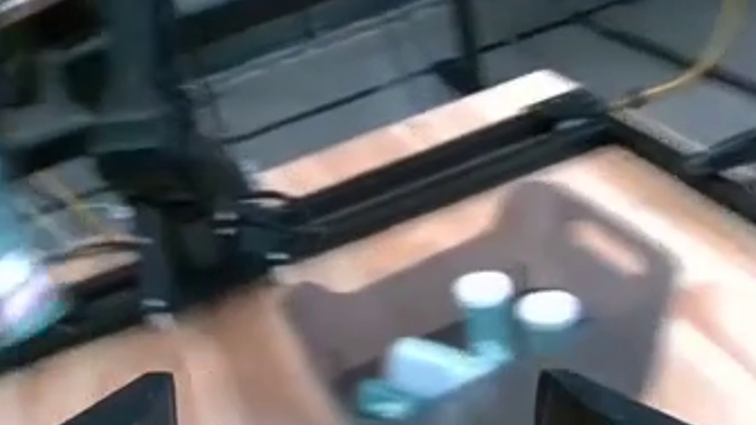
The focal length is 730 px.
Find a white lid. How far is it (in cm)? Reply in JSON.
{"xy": [484, 288], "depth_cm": 42.7}
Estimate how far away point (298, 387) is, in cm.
49.1
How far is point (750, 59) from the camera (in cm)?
237.2
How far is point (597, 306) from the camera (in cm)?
45.2
